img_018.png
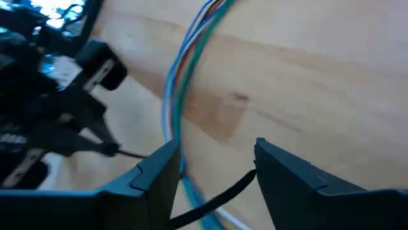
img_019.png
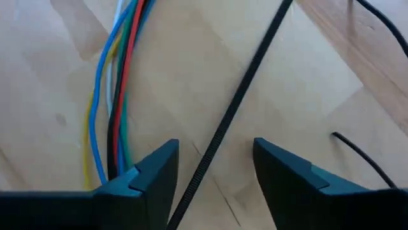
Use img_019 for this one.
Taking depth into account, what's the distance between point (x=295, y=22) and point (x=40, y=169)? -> 16 centimetres
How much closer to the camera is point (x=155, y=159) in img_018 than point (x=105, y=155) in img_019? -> 3 centimetres
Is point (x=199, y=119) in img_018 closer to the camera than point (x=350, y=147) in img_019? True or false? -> False
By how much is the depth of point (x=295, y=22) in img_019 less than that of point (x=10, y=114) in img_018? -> 7 centimetres
